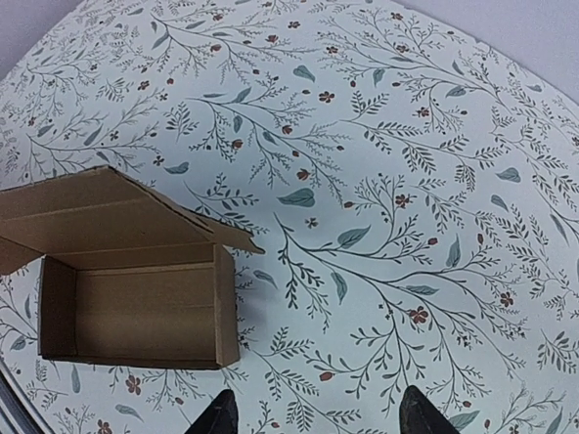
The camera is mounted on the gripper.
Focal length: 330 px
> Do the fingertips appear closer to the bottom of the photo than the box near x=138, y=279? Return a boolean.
True
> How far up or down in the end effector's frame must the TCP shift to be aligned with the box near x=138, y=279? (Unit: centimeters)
Down by 6.9 cm
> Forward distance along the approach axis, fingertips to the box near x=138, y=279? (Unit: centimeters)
17.4 cm
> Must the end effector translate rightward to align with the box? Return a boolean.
False
